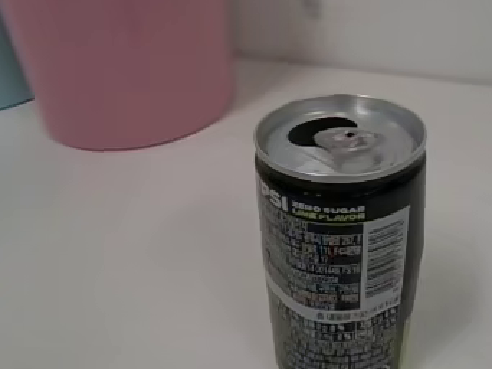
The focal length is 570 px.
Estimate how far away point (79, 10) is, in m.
0.33
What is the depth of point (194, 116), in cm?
39.0
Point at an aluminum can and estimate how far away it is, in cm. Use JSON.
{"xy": [337, 251], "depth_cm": 16.8}
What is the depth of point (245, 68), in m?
0.48
